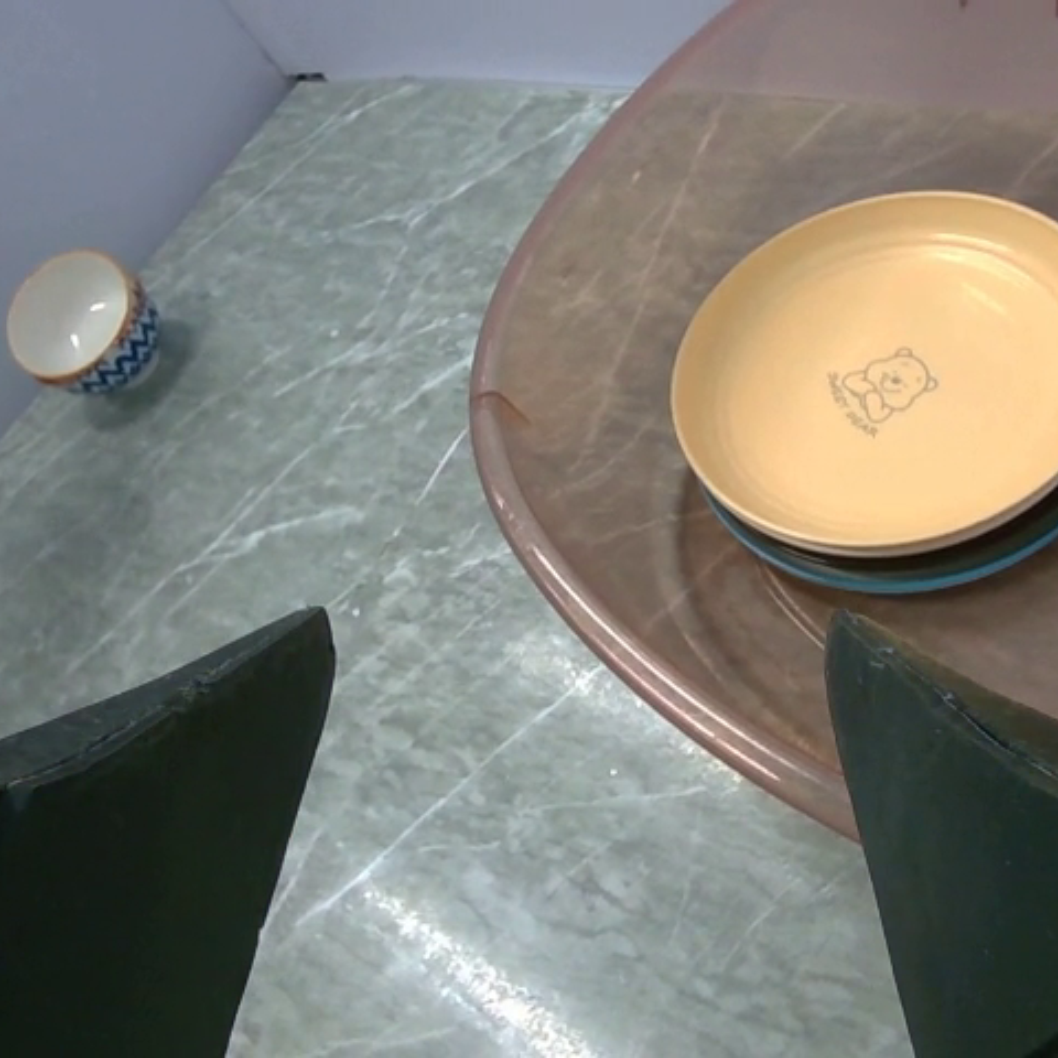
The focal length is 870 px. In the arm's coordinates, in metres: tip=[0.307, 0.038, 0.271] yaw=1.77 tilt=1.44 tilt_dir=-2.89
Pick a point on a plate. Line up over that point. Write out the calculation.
Plate: at (900, 373)
Going straight down, the gripper lands at: (838, 882)
Gap right in the image ≈ 0.066 m
Gap up in the image ≈ 0.216 m
Image right, in the arm's axes = (cos(yaw), sin(yaw)) = (cos(1.77), sin(1.77)) = (-0.198, 0.980)
Image up, in the arm's axes = (-sin(yaw), cos(yaw)) = (-0.980, -0.198)
Move = gap right · image right + gap up · image up = 0.066 · (-0.198, 0.980) + 0.216 · (-0.980, -0.198) = (-0.225, 0.022) m
Target = tip + move = (0.307, 0.038) + (-0.225, 0.022) = (0.082, 0.060) m
Distance to move = √((-0.225)² + 0.022²) = 0.226 m
Lined up before moving (within 0.02 m)? 0.226 ≥ 0.02, so no
